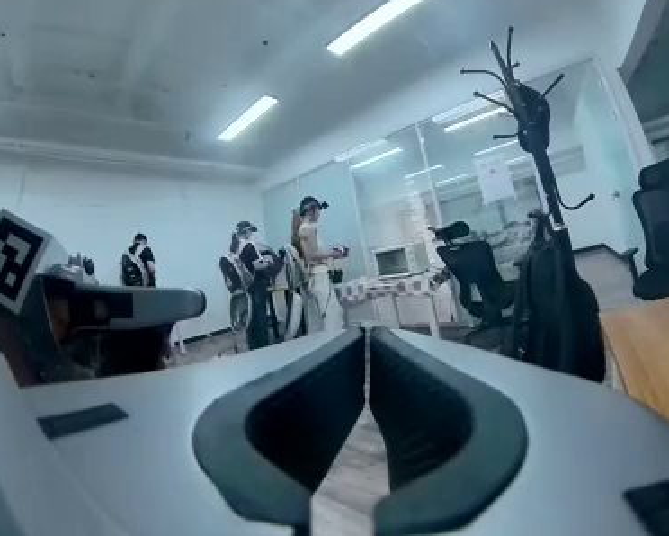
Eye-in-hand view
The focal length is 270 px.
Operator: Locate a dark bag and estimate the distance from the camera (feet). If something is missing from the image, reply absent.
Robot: 563,310, 2.1 feet
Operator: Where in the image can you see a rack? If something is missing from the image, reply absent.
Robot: 524,116
